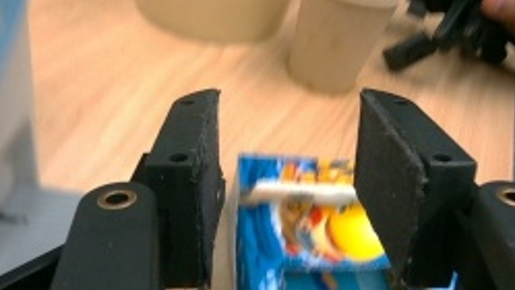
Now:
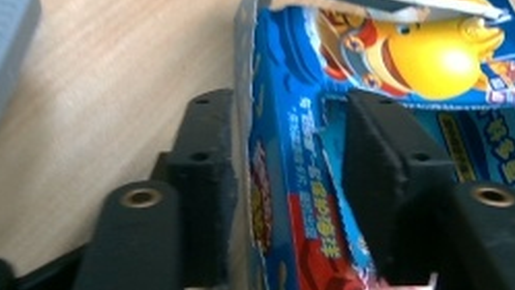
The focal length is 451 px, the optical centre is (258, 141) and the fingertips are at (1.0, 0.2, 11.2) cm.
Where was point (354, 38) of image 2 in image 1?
[304, 222]
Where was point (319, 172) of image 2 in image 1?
out of view
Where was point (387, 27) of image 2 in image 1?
[329, 208]
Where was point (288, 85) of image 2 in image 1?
[258, 263]
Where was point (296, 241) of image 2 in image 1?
out of view
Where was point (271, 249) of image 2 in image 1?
out of view
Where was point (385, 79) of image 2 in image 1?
[326, 248]
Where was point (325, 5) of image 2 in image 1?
[285, 198]
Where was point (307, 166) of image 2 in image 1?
out of view
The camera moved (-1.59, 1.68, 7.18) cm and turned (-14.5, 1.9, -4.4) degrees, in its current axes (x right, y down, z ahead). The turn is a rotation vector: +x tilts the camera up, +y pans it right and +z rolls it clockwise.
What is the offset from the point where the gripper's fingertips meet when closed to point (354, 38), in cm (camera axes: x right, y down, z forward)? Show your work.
In image 1: (304, 222)
Lens distortion: small
Corrected for the turn = (304, 222) rotated by (14.5, -1.9, 4.4) degrees = (286, 110)
Disparity in y = 110 − 38 = 72 px
Pixels from centre = 110 − 141 = -31 px
Depth = (focal length × move down − pixels from centre × move ahead) ÷ disparity = (451 × 1.68 − (-31) × 7.18) ÷ 72 = (757.68 − (-222.58)) ÷ 72 = 980.26 ÷ 72 = 13.6 cm
Right of the camera = (x − centre x) × depth ÷ focal length = (354 − 258) × 13.6 ÷ 451 = 2.9 cm
Down from the camera = (y − centre y) × depth ÷ focal length = (38 − 141) × 13.6 ÷ 451 = -3.1 cm
Offset = (right, down, depth) − fingertips = (2.9, -3.1, 13.6) − (1.0, 0.2, 11.2) = (1.9, -3.3, 2.4) cm
Would the fingertips close on that exact spot? no
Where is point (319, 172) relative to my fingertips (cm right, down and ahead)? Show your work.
In image 1: out of view, so can't triangulate
Depth ≈ 9.7 cm
Right of the camera = (x − centre x) × depth ÷ focal length = (319 − 258) × 9.7 ÷ 451 = 1.3 cm
Down from the camera = (y − centre y) × depth ÷ focal length = (172 − 141) × 9.7 ÷ 451 = 0.7 cm
Offset = (right, down, depth) − fingertips = (1.3, 0.7, 9.7) − (1.0, 0.2, 11.2) = (0.3, 0.5, -1.5) cm
Would the fingertips close on that exact spot? yes
